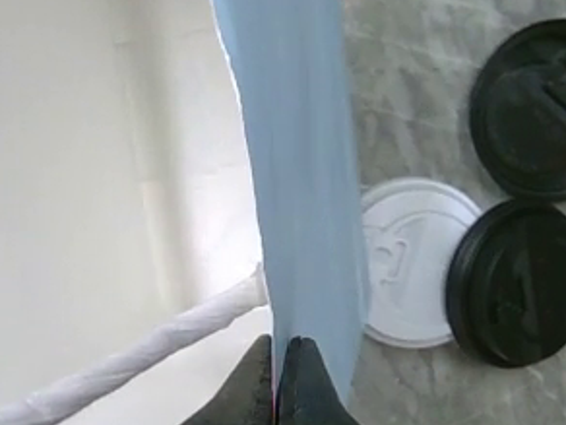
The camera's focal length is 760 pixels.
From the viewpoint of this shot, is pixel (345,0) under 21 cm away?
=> No
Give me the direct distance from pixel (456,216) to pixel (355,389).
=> About 0.113 m
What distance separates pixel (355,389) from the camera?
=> About 0.422 m
